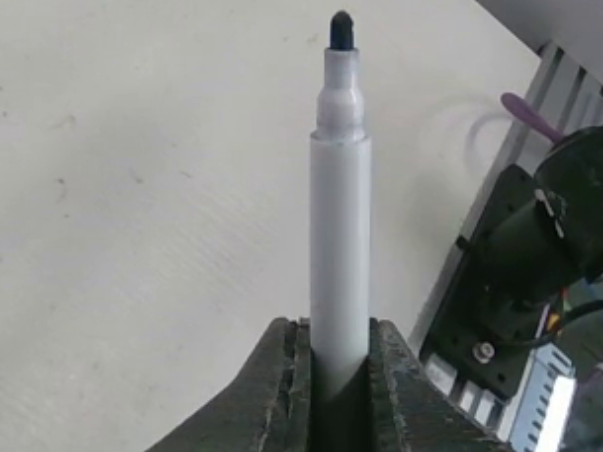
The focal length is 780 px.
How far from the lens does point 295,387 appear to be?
107 mm

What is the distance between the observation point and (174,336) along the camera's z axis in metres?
0.404

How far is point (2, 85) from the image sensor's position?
429mm

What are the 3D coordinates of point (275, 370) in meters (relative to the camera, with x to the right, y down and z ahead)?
(-0.004, 0.021, 0.113)

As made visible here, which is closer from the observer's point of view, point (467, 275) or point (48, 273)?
point (48, 273)

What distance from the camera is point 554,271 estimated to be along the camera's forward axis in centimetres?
49.1

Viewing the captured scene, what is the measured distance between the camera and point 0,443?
0.340m

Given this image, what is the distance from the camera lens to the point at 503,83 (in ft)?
2.196

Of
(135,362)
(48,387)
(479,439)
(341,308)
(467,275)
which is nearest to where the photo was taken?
(479,439)

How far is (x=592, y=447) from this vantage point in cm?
52.1

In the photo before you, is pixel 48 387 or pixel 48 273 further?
pixel 48 273

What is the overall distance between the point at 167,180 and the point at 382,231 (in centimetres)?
14.7

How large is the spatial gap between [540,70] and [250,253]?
395mm

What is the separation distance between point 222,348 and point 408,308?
0.134 metres

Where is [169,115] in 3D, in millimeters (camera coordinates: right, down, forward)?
(-79, -66, 473)

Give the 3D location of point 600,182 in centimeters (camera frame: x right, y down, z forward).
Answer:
(17.2, -2.5, 43.9)

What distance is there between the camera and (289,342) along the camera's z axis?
0.420 ft

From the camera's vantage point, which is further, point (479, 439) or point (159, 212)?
point (159, 212)

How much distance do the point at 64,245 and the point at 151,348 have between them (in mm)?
68

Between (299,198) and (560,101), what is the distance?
33.4 cm

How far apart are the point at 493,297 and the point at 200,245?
0.206 meters

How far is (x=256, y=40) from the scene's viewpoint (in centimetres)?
54.4

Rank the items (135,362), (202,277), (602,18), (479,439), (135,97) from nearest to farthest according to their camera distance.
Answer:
(479,439)
(135,362)
(202,277)
(135,97)
(602,18)
